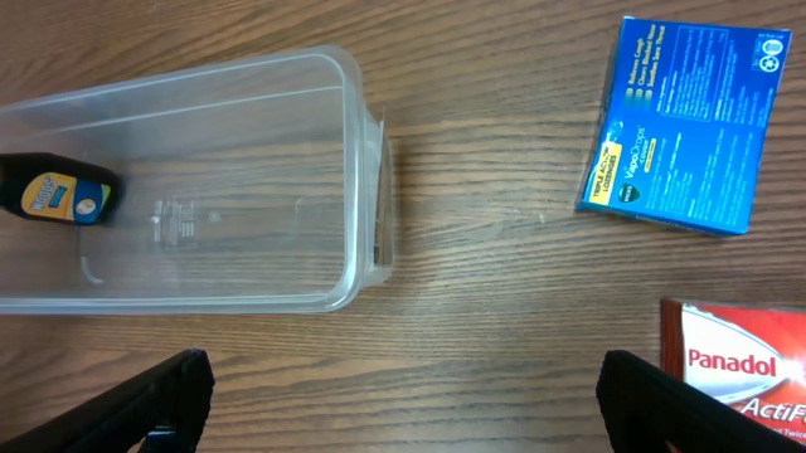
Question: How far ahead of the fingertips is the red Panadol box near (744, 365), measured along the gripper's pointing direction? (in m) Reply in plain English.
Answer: The approach depth from the fingertips to the red Panadol box near (744, 365) is about 0.083 m.

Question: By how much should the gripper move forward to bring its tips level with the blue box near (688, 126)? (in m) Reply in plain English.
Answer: Counting only the direction the gripper points, the blue box near (688, 126) is ahead of the jaw tips by 0.151 m.

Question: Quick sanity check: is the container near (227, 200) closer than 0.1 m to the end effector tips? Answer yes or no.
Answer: no

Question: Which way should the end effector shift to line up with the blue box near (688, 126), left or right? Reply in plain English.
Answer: To line up with the blue box near (688, 126), the gripper must shift right.

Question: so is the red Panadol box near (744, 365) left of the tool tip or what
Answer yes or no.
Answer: no

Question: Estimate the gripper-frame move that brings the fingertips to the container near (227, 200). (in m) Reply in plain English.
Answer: The hand-frame displacement from the fingertips to the container near (227, 200) is 0.141 m left, 0.048 m down and 0.235 m forward.

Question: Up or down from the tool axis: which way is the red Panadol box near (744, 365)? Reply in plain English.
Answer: In the tool frame, the vertical direction toward the red Panadol box near (744, 365) is down.

